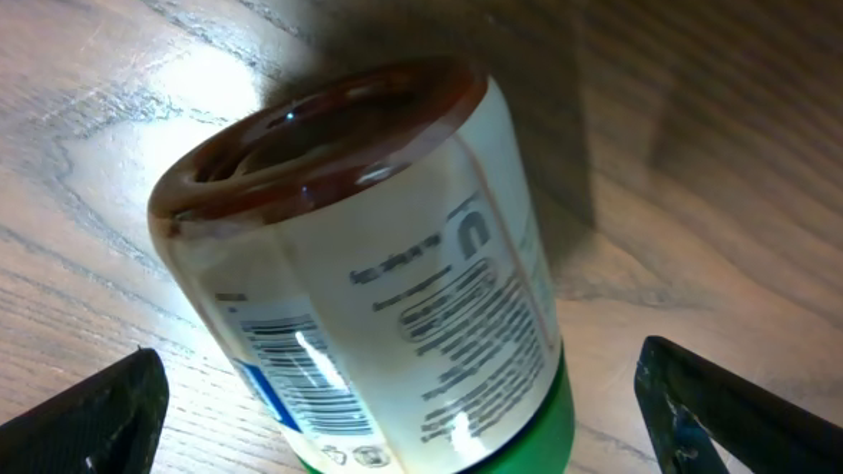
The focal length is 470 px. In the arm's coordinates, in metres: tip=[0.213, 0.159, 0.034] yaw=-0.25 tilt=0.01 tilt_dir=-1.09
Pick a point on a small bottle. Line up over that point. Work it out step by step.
Small bottle: pixel (383, 288)
Where the gripper would land: (390, 384)
Error right in the image ≈ -0.002 m
Error up in the image ≈ 0.031 m
Image right, in the arm's axes = (cos(yaw), sin(yaw)) = (cos(-0.25), sin(-0.25)) = (0.969, -0.247)
Image up, in the arm's axes = (-sin(yaw), cos(yaw)) = (0.247, 0.969)
Move = error right · image right + error up · image up = -0.002 · (0.969, -0.247) + 0.031 · (0.247, 0.969) = (0.006, 0.031) m
New position = tip + move = (0.213, 0.159) + (0.006, 0.031) = (0.219, 0.190) m
Length of the move = √(0.006² + 0.031²) = 0.032 m
Already lined up (within 0.02 m)? 0.032 ≥ 0.02, so no
